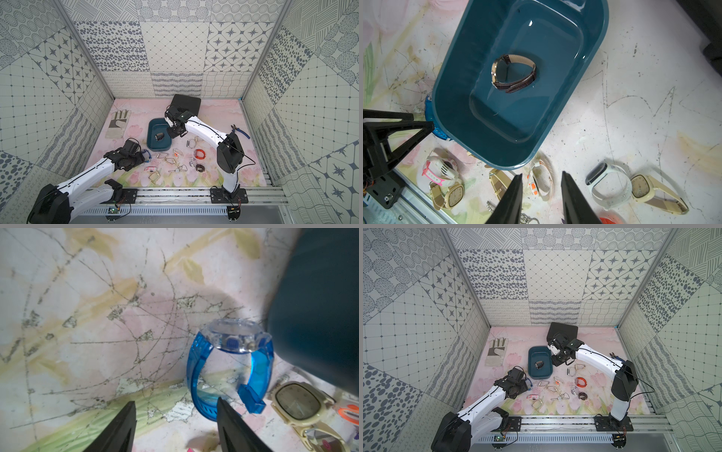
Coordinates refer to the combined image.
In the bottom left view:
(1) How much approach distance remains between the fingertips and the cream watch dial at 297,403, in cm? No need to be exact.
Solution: Around 2 centimeters
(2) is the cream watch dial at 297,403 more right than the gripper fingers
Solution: Yes
